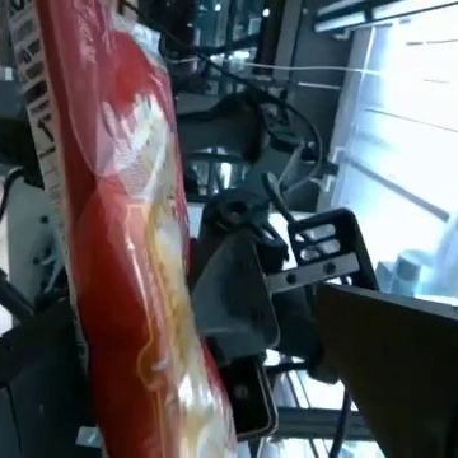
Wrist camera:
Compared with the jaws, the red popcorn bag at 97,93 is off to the left.
